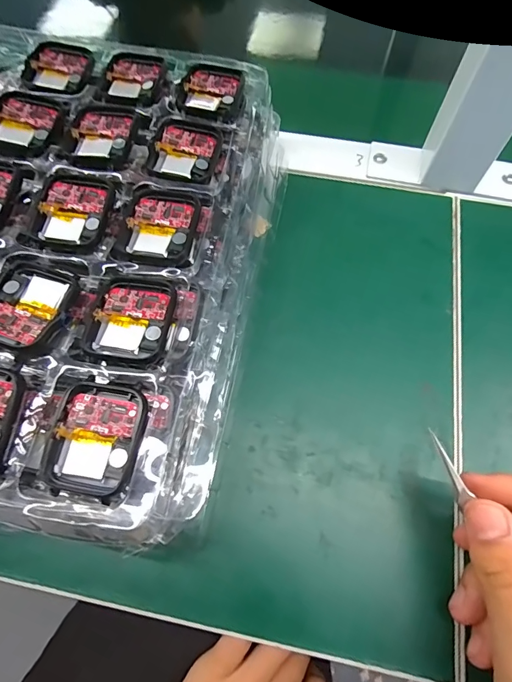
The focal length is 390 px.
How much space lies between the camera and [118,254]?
202 mm

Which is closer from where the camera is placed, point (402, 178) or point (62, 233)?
point (62, 233)

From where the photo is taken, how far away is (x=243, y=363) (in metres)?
0.24

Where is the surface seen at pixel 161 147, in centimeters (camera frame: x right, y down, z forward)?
(-5.5, -11.3, 22.9)

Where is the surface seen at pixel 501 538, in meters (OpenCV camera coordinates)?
(0.101, 0.081, 0.161)

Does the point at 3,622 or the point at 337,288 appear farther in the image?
the point at 3,622

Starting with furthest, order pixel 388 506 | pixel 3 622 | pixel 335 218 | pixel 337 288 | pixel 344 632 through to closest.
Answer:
pixel 3 622
pixel 335 218
pixel 337 288
pixel 388 506
pixel 344 632

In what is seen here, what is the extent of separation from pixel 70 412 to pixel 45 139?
6.56 inches

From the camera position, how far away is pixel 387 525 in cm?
20.9

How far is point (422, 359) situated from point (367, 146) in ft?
0.60

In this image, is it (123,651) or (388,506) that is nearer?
(388,506)

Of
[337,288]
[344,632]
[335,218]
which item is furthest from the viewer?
[335,218]

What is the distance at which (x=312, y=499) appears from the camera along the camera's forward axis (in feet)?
0.70

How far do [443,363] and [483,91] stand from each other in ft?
0.54

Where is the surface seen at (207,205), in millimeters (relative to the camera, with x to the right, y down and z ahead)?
(-26, -74, 214)

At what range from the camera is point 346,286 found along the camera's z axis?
261 millimetres

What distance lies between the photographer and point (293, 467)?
219mm

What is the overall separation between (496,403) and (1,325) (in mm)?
341

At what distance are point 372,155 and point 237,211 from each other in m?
0.15

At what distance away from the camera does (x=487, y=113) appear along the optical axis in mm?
244

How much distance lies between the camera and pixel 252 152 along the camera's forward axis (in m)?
0.24

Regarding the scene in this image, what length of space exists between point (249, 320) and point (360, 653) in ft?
0.59

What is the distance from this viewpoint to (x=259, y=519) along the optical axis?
0.21 metres
